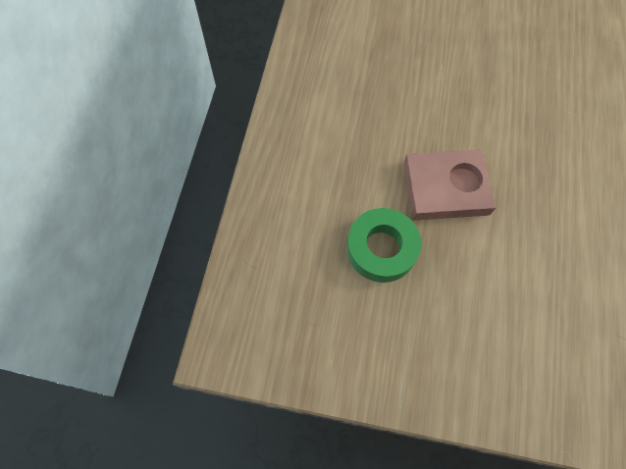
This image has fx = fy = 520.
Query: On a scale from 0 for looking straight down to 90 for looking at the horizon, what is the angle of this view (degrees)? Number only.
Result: 22
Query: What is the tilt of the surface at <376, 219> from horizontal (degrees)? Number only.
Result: 1
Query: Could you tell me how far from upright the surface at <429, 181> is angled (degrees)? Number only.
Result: 90
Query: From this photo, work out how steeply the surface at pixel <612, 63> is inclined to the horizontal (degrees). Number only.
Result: 0
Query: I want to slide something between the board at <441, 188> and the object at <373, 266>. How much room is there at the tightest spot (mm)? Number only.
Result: 9
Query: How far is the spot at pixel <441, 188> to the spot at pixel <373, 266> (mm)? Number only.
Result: 102
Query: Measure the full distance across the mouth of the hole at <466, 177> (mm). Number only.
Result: 31
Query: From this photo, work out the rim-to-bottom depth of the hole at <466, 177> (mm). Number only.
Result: 11
